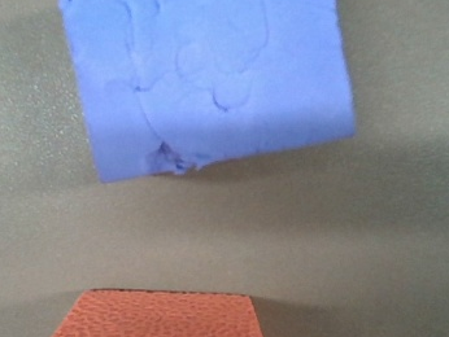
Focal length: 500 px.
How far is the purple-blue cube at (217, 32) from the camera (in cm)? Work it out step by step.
Physical size ≈ 5.9 cm
Edges: (72, 56), (336, 13)
Size in the image = √((336 − 72)² + (56 − 13)²) = 267 px
Distance = focal length × physical size ÷ size in the image = 500 × 5.9 ÷ 267 = 11.0 cm
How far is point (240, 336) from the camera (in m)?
0.143
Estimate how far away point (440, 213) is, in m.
0.173
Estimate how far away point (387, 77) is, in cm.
16.6
